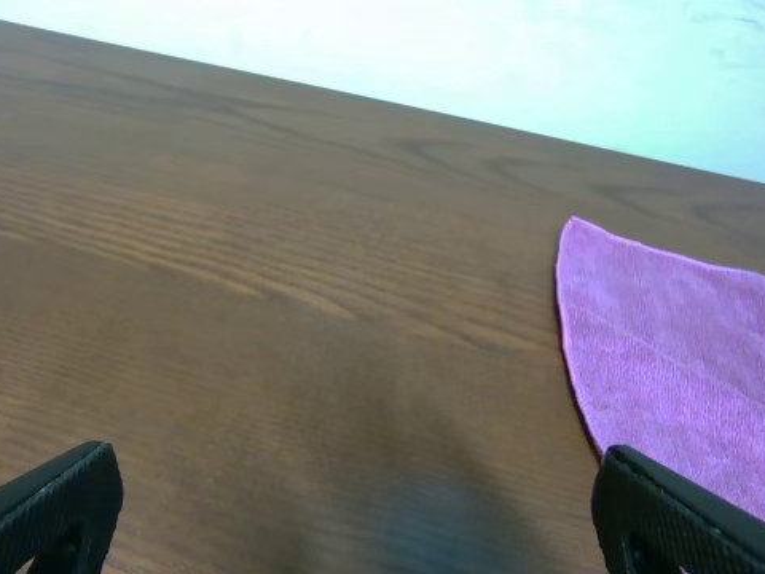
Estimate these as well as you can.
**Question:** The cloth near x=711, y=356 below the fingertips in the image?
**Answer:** no

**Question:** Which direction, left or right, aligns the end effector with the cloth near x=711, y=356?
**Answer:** right

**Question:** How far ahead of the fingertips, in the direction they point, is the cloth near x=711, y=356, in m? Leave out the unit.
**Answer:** 0.220

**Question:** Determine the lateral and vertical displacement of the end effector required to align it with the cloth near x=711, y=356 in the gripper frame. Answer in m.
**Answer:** 0.242 right and 0.121 down

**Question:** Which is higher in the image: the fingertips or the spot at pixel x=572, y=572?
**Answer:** the fingertips

